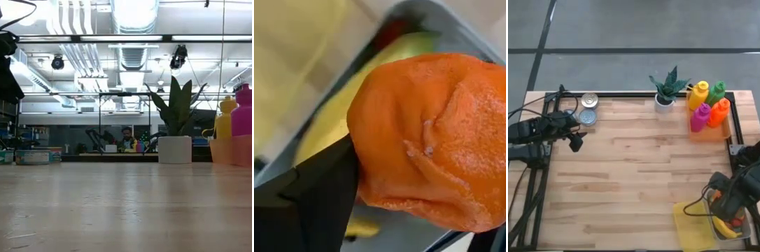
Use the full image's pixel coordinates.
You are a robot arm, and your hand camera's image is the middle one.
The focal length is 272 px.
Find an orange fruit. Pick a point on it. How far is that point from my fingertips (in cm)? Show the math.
Where the fingertips would meet: pixel (444, 148), depth ≈ 10.9 cm
Orange fruit: pixel (435, 136), depth ≈ 8.6 cm
Forward = object depth − fingertip depth = 8.6 − 10.9 = -2.3 cm
Right of the fingertips ≈ -0.5 cm
Down from the fingertips ≈ -0.8 cm
Distance = √(forward² + right² + down²) = √((-2.3)² + (-0.5)² + (-0.8)²) = 2.5 cm
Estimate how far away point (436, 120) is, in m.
0.087
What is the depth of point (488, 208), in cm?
8.9
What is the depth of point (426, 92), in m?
0.091
